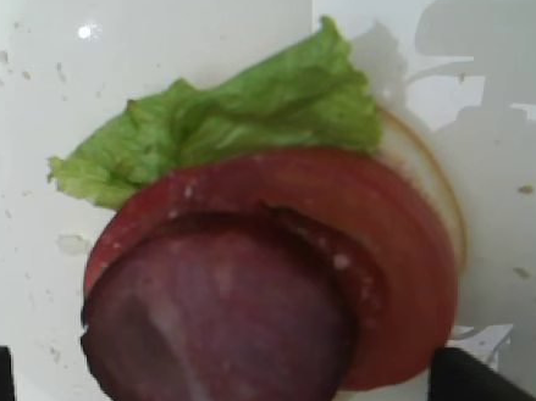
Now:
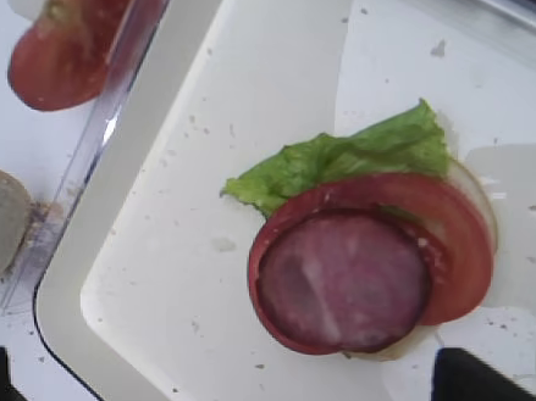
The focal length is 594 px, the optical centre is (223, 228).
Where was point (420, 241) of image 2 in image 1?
[338, 261]
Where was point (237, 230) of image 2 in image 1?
[90, 224]
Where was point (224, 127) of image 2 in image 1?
[49, 68]
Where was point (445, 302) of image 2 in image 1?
[379, 358]
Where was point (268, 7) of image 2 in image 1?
out of view
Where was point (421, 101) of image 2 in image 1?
[326, 23]
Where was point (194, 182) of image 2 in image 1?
[22, 154]
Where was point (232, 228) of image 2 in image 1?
[83, 221]
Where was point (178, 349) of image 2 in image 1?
[40, 381]
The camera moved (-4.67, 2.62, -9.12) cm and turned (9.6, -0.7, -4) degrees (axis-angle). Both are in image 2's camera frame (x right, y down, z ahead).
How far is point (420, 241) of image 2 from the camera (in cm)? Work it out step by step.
Same point in image 1: (338, 261)
Lens distortion: small
With the camera's turn undone = (338, 261) rotated by (-9.6, 0.7, 4) degrees = (342, 371)
Shift in y = 371 - 241 = 130 px
Pixels from centre = 371 - 228 = 143 px
Depth = (focal length × move down - pixels from centre × move ahead) / shift = (594 × 2.62 - 143 × (-9.12)) / 130 = (1556.28 - (-1304.16)) / 130 = 2860.44 / 130 = 22.0 cm
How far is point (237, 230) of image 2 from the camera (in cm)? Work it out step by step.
Same point in image 1: (90, 224)
Lens distortion: small
With the camera's turn undone = (90, 224) rotated by (-9.6, 0.7, 4) degrees = (93, 315)
Shift in x = 93 - 237 = -144 px
Pixels from centre = 93 - 223 = -130 px
Depth = (focal length × move right - pixels from centre × move ahead) / shift = (594 × (-4.67) - (-130) × (-9.12)) / (-144) = (-2773.98 - 1185.6) / (-144) = -3959.58 / (-144) = 27.5 cm
